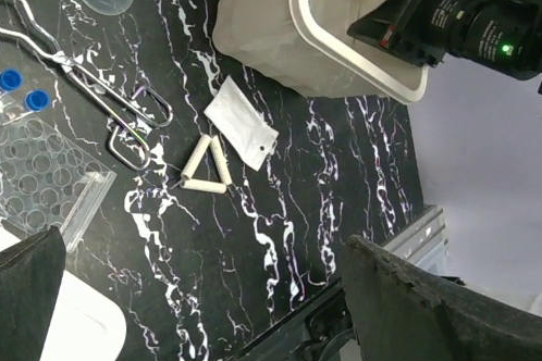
> how far forward along the approach axis is the white triangle near (x=208, y=167) relative to the finger tips
I need it in centimetres.
24
> How far ahead along the tool axis is the slide pouch near (x=242, y=124) from the TCP (centimetres)?
30
> side-to-side offset of the well plate near (x=14, y=162) from fingertips
I need it in centimetres.
left by 15
> How far must the arm move sideways so the gripper is aligned with the slide pouch near (x=242, y=124) (centimetres)?
right by 4
